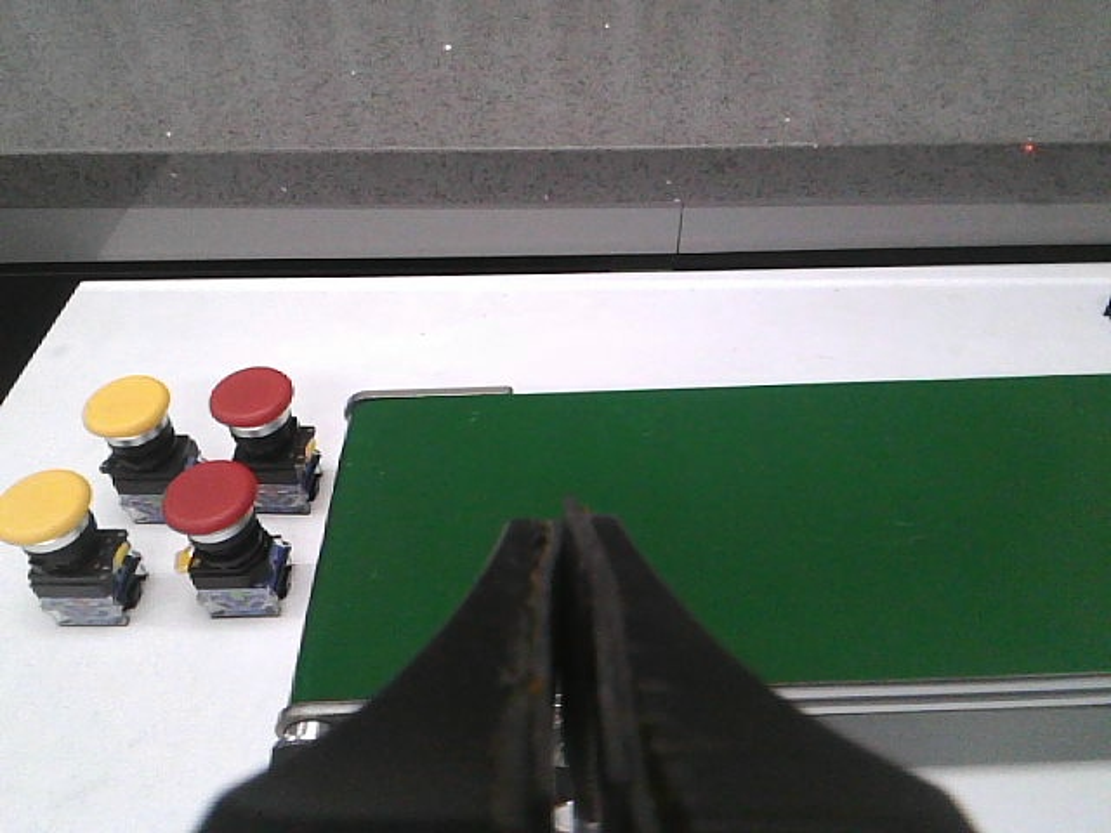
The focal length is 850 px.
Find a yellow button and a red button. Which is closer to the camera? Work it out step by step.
Yellow button: pixel (44, 507), depth: about 35.1 cm
Red button: pixel (252, 398), depth: about 39.6 cm
Compare the depths: 35.1 < 39.6
Closer to the camera: yellow button
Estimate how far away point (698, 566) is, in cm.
33.1
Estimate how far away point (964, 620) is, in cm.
31.1
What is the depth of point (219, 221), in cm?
56.2
